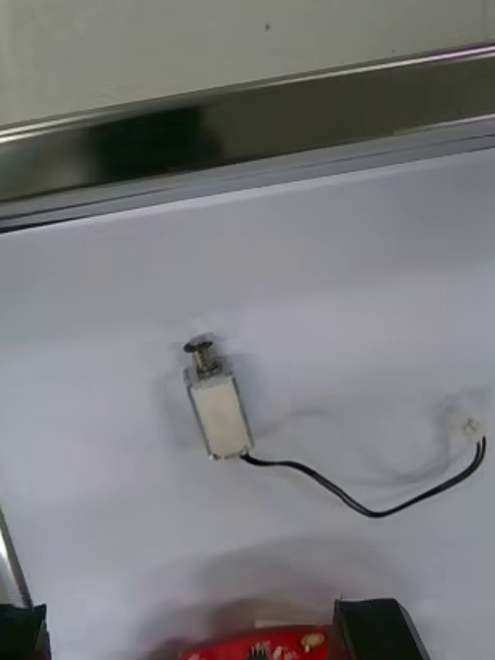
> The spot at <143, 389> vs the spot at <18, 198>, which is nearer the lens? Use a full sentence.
Checking the spot at <143, 389> against the spot at <18, 198>, the one with less depth is the spot at <18, 198>.
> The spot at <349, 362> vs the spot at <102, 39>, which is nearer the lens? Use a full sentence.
Of the two, the spot at <349, 362> and the spot at <102, 39>, the one nearest the camera is the spot at <102, 39>.
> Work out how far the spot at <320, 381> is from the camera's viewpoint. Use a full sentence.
The spot at <320, 381> lies at roughly 15.3 cm from the camera.
